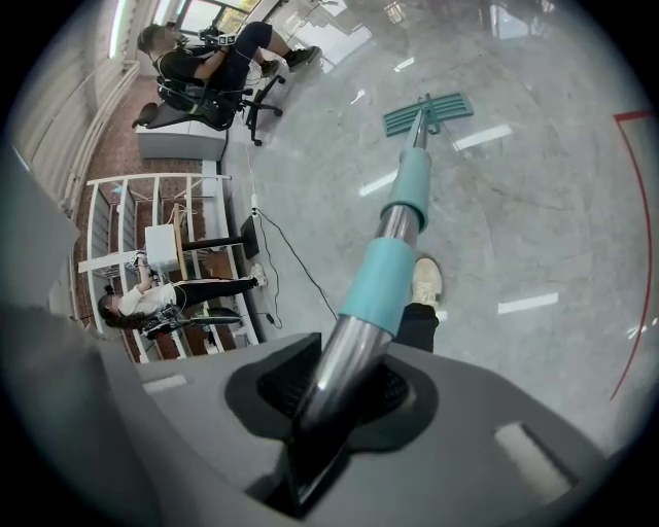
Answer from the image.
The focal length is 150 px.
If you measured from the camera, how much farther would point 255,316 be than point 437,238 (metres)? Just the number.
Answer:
1.349
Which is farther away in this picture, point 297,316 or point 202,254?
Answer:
point 202,254
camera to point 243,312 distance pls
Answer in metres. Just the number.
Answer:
1.639
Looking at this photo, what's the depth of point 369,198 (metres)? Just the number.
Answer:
0.599
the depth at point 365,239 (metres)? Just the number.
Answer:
0.650
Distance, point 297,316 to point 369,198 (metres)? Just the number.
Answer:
0.964
